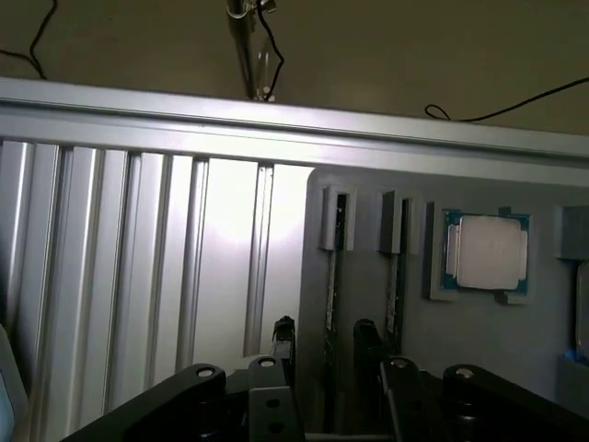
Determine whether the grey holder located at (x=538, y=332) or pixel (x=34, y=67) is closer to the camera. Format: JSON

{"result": "grey holder located at (x=538, y=332)"}

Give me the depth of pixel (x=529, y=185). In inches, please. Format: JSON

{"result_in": 8.9}

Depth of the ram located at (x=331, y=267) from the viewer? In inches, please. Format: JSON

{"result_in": 8.1}

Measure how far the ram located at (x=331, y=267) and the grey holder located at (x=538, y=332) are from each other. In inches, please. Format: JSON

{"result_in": 5.4}

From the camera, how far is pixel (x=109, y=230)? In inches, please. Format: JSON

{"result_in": 8.4}

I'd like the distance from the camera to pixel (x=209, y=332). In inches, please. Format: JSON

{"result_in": 8.5}

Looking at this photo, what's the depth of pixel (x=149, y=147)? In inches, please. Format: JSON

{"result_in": 8.5}

